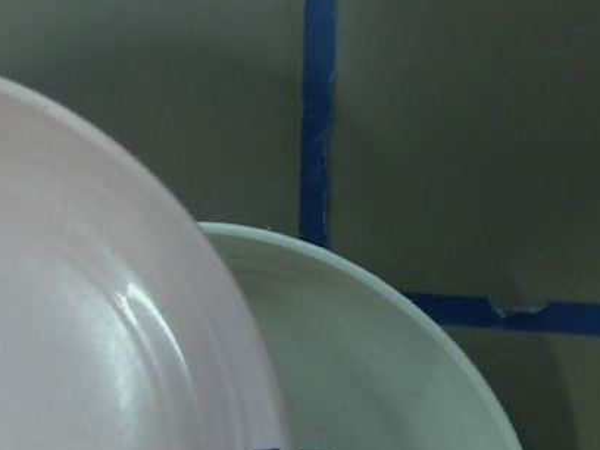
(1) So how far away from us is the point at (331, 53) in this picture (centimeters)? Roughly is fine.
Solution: 22 centimeters
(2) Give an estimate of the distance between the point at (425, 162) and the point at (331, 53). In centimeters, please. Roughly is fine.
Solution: 4 centimeters
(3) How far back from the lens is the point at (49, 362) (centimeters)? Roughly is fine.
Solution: 17 centimeters
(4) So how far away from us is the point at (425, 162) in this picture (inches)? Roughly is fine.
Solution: 8 inches
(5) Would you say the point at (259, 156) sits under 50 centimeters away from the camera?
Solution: yes
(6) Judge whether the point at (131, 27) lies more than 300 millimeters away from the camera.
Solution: no
